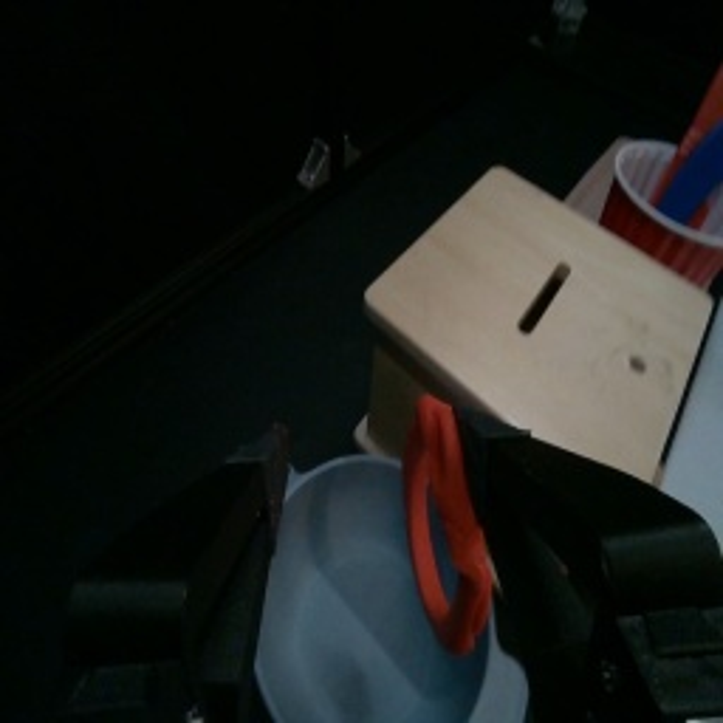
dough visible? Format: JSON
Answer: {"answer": false}
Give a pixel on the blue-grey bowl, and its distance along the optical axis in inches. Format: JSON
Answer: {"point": [354, 580], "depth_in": 11.3}
